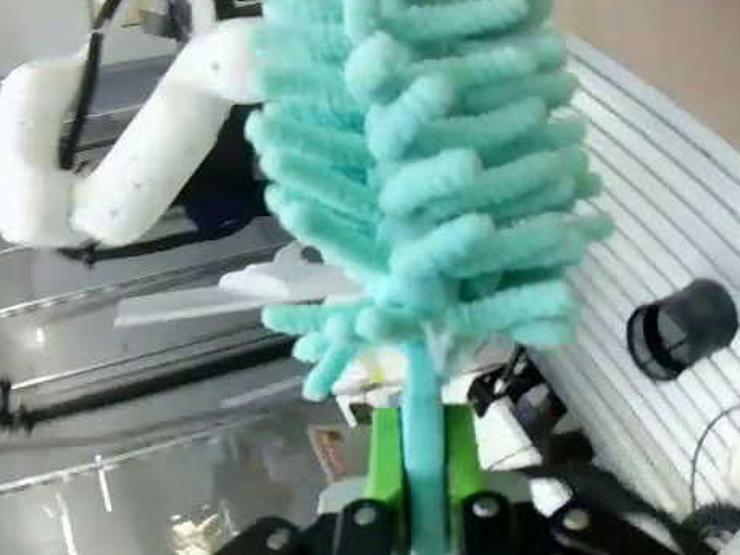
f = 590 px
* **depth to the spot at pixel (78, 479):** 2261 mm.
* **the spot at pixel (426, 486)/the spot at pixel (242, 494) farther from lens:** The spot at pixel (242, 494).
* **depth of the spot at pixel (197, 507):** 2334 mm.
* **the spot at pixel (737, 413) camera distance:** 517 mm.
